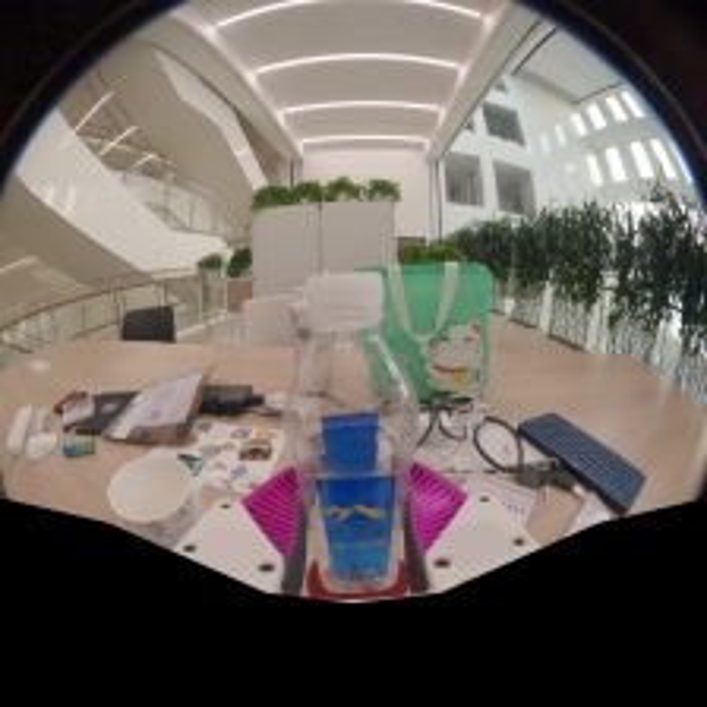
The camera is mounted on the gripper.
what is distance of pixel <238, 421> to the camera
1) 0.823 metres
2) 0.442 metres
2
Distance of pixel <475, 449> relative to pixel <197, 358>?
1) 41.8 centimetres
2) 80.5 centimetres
2
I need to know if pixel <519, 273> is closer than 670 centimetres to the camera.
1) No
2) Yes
2
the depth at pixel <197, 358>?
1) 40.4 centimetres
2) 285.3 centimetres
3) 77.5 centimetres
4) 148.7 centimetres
3
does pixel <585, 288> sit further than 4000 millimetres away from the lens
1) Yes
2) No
2
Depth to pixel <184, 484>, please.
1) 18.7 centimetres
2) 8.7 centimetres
1
